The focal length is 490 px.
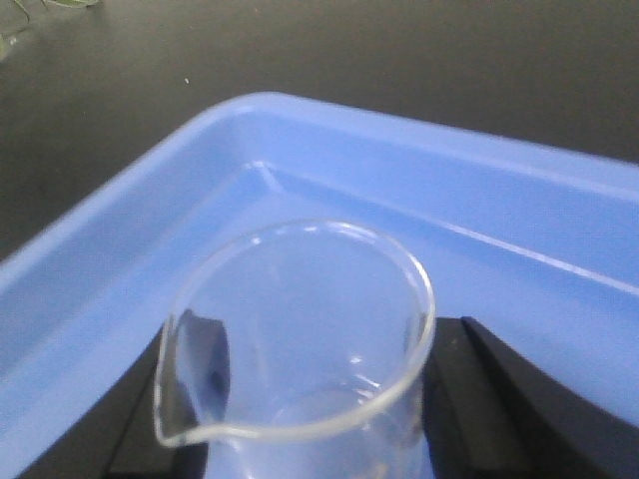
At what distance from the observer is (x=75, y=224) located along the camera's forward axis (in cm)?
21.7

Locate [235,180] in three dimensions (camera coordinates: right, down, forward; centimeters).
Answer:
(-4.4, -2.3, 25.8)

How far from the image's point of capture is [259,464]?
0.082 metres

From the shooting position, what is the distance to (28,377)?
20.6cm

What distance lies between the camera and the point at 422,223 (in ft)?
0.669

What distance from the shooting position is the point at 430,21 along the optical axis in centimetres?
38.2

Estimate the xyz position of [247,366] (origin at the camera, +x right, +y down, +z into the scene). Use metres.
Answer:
(-0.019, 0.039, 0.133)

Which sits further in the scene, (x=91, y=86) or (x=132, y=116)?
(x=91, y=86)

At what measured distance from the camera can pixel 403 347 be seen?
12.1 cm

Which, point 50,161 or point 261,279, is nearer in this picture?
point 261,279

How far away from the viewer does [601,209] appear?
16.2cm

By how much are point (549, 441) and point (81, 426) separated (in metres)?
0.068

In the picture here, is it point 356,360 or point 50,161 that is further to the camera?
point 50,161

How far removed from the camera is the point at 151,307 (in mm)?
231

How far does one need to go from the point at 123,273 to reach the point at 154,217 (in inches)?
1.18

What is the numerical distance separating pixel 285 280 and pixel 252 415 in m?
0.044

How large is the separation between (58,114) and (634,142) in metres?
0.431

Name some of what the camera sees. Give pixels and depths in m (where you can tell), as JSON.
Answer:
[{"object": "blue tray", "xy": [91, 250], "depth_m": 0.220}, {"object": "beaker", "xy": [301, 330]}]
